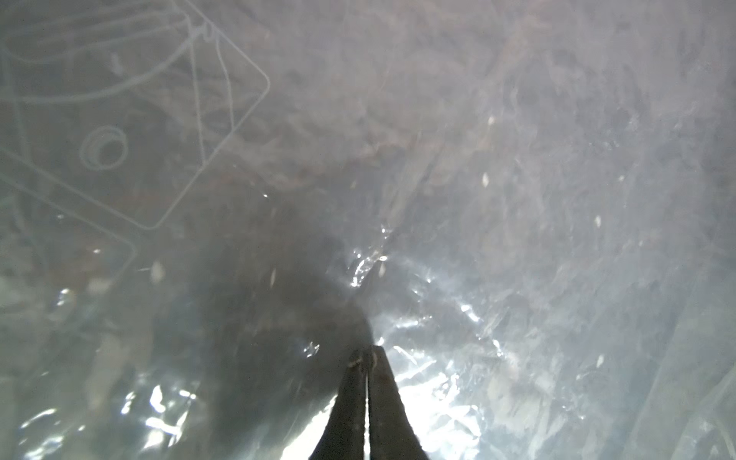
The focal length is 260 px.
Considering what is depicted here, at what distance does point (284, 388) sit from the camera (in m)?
0.088

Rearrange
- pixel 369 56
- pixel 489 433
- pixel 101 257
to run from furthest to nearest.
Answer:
pixel 489 433
pixel 369 56
pixel 101 257

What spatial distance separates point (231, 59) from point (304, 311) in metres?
0.080

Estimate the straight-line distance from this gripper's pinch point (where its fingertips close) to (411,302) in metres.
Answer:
0.027

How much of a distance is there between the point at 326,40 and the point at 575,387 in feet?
0.610

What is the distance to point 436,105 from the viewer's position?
10.2 cm

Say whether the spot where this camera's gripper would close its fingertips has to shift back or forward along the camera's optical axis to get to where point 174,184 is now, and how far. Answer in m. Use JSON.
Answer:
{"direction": "back", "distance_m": 0.018}

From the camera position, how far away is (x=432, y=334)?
0.105 metres

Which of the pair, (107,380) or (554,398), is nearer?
(107,380)

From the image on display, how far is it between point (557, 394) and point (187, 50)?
20.0cm

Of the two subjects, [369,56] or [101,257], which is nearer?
[101,257]

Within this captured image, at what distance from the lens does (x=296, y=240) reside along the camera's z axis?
88 mm

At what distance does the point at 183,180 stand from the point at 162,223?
13 millimetres

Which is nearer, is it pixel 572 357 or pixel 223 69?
pixel 223 69

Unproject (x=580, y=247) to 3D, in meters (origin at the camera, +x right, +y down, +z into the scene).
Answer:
(0.106, 0.012, 0.128)

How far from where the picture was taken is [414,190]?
0.100 meters

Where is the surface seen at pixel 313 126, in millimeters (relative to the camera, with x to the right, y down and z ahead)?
(-18, -30, 88)

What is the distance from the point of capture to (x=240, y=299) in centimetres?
8.3

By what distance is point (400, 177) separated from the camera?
98mm

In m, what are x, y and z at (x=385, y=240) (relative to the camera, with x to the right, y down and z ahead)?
(0.007, 0.007, 0.097)

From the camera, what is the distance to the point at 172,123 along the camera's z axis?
7.6 cm

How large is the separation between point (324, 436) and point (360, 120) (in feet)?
0.288

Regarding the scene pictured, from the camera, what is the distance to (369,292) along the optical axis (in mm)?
96

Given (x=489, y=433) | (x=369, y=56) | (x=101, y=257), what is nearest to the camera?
(x=101, y=257)

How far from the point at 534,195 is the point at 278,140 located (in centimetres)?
11.2

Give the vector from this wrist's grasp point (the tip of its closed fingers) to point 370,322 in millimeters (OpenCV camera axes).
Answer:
(1, -15, 1)

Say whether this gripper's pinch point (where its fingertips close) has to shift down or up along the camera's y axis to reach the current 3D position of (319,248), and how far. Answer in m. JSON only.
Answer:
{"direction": "up", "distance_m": 0.041}
